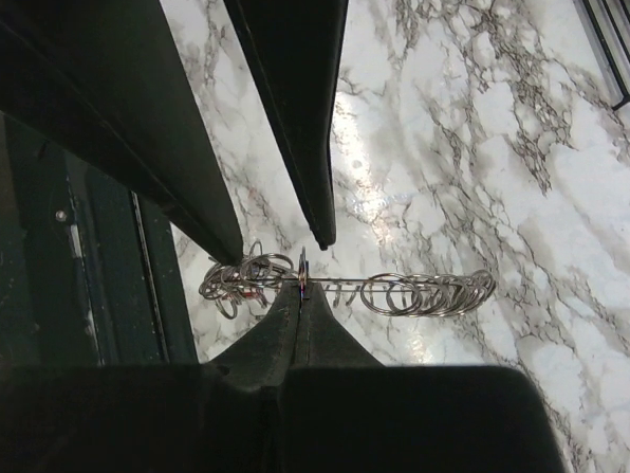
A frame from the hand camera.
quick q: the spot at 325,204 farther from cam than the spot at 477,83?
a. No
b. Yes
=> a
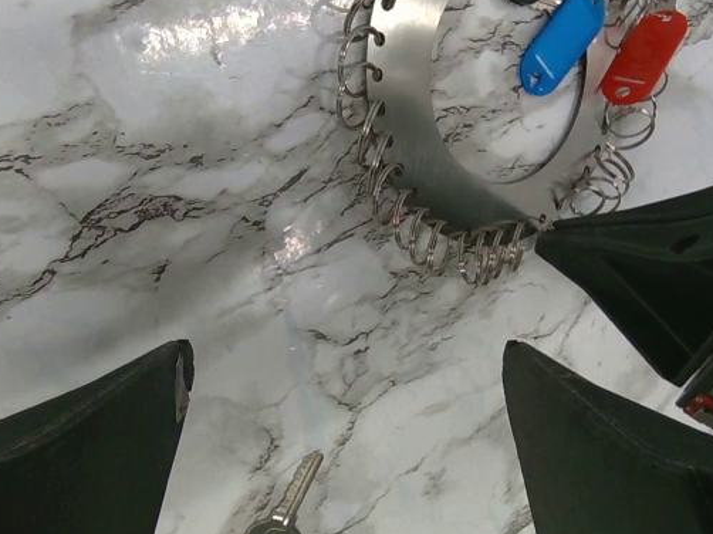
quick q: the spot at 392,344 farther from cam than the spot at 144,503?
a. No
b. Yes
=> b
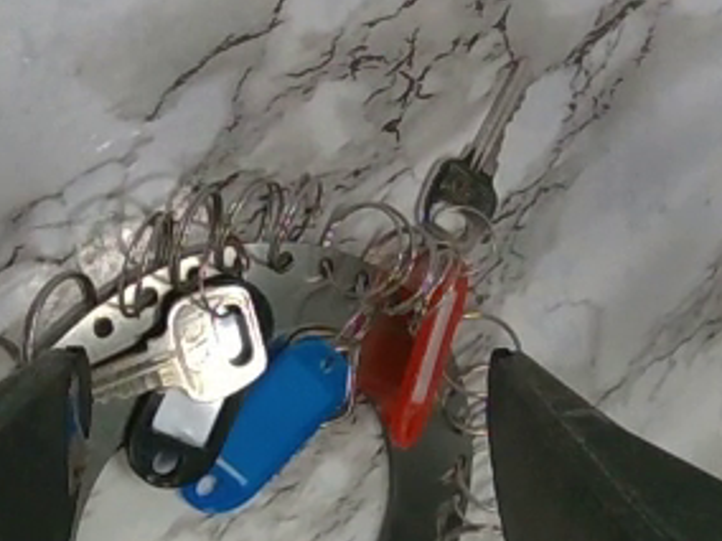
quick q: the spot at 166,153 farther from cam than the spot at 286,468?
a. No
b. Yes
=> a
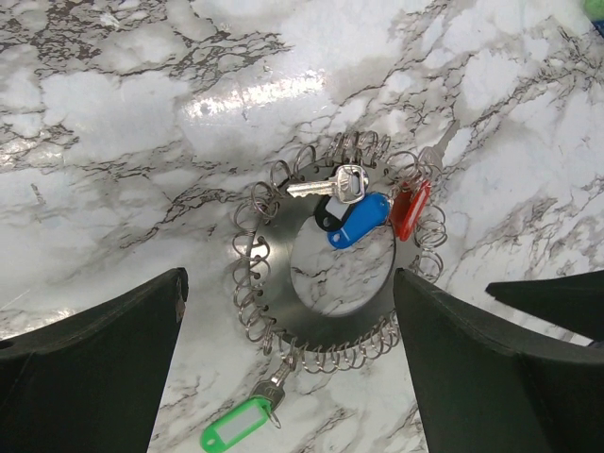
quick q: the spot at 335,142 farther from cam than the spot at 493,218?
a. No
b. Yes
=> a
